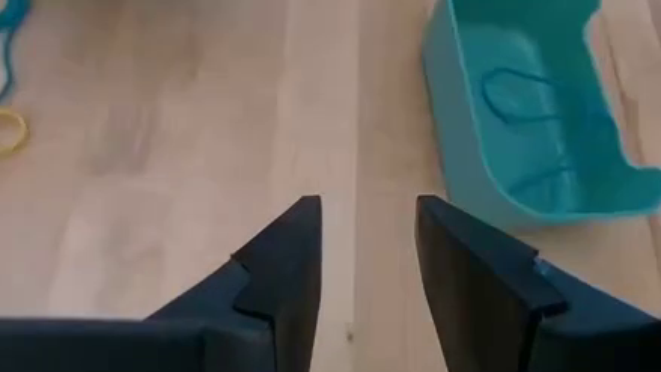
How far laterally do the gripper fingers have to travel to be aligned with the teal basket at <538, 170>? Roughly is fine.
Right: 115 mm
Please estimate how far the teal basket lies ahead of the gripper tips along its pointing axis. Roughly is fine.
174 mm
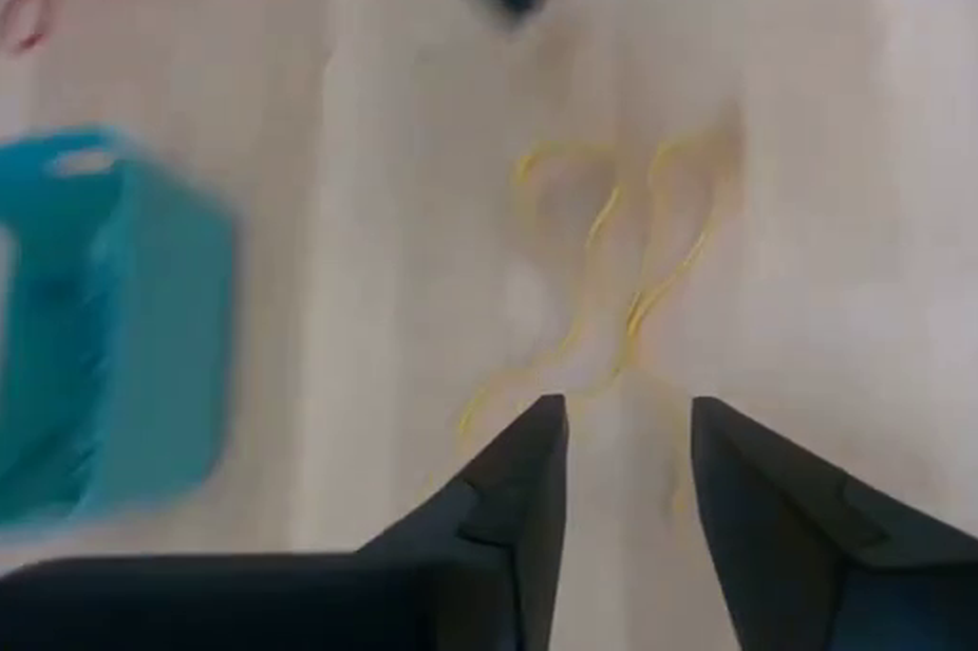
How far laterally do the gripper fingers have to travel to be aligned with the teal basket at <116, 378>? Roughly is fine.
Left: 174 mm
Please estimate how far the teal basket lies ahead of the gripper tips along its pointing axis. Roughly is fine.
104 mm
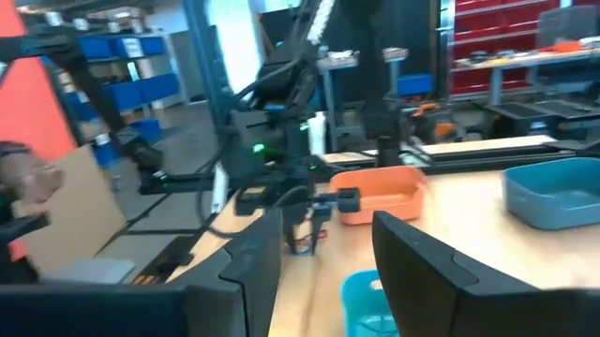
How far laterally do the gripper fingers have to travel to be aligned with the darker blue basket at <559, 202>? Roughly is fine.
Right: 335 mm
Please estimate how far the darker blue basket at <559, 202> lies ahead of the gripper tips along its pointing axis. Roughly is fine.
267 mm
